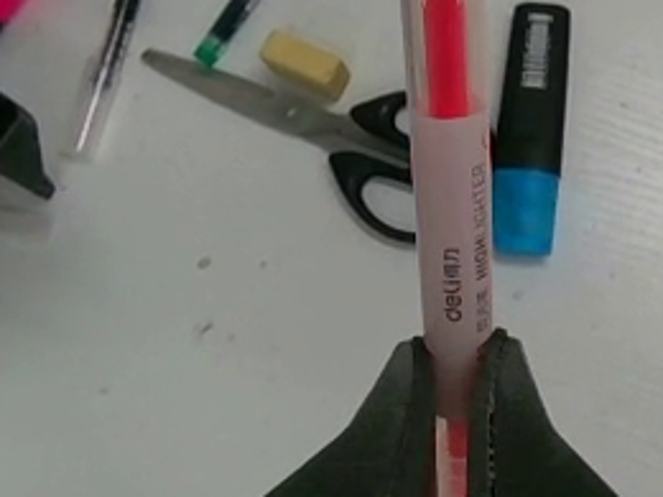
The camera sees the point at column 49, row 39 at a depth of 18.1 in.
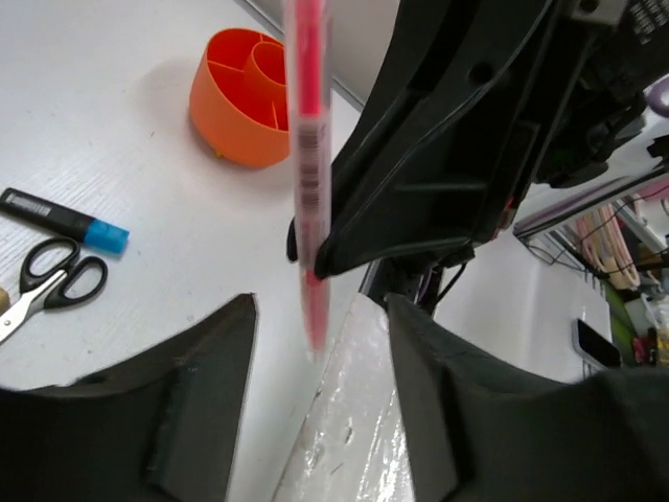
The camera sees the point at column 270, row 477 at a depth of 15.5 in.
